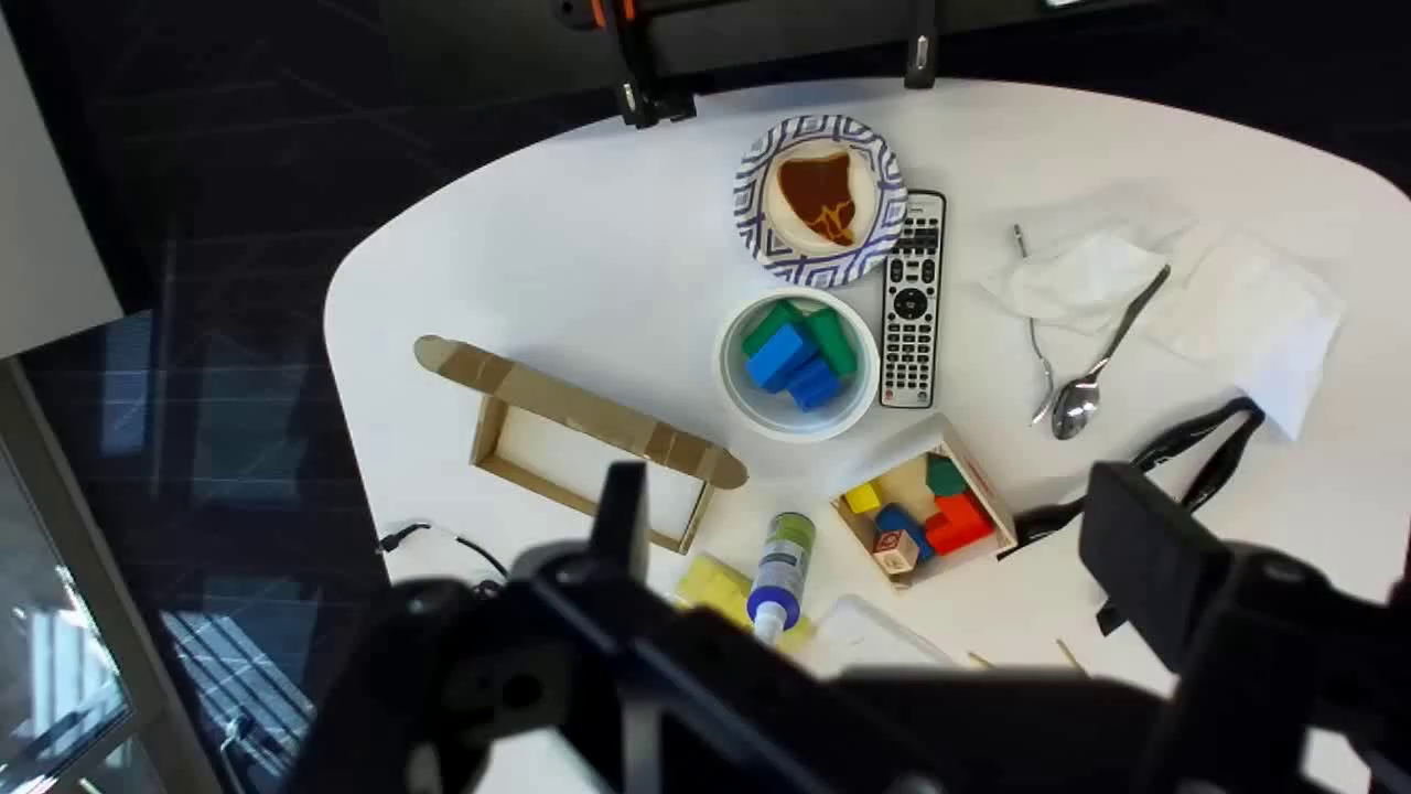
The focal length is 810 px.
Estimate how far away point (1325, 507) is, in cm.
75.3
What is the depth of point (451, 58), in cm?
73.8
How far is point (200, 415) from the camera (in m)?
2.076
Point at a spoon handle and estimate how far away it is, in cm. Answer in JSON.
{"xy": [1143, 299], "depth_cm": 71.0}
